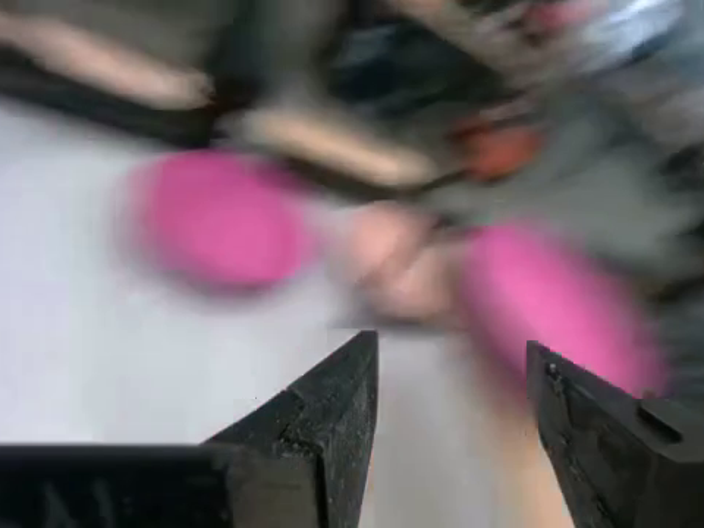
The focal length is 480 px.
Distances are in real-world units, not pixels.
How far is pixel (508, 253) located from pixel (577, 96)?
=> 129.8 inches
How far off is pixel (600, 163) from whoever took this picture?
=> 153.9 inches
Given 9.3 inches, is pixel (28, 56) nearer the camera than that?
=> no
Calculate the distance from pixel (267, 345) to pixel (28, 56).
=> 16.3 inches
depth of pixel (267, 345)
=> 18.4 inches
